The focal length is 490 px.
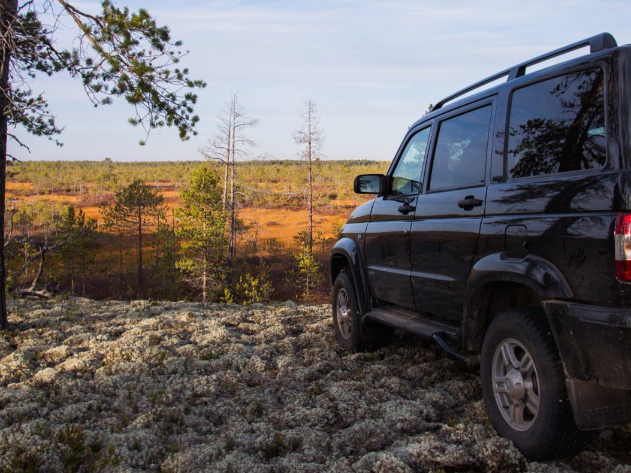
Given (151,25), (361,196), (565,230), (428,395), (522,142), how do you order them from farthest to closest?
1. (361,196)
2. (151,25)
3. (428,395)
4. (522,142)
5. (565,230)

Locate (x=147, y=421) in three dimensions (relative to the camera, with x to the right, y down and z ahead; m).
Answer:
(-1.33, 1.46, 3.88)

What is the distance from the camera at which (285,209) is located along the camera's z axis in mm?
75452

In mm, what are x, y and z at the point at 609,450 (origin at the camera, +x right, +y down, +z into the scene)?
(1842, 1344, 3067)

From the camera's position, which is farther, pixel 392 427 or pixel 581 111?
pixel 392 427

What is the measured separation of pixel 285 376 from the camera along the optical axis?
498 centimetres

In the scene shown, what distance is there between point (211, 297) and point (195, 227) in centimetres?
351

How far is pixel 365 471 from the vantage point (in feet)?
9.68

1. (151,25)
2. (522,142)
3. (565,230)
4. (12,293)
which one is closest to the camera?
(565,230)

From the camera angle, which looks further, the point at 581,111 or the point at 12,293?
the point at 12,293

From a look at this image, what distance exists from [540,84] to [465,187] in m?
0.91

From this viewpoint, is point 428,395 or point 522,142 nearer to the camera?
point 522,142

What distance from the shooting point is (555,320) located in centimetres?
277

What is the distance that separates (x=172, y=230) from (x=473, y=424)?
25759 mm

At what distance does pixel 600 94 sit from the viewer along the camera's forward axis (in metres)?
2.77

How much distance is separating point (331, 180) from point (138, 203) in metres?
13.9

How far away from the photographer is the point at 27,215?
4405cm

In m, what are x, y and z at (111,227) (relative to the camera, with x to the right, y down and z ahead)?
(-13.24, -0.60, 31.77)

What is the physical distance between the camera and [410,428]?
3.59 meters

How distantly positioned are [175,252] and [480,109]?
90.8 ft

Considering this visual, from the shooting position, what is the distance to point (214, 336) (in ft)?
21.2

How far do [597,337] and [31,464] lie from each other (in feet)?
11.4

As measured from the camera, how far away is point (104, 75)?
6.68 metres
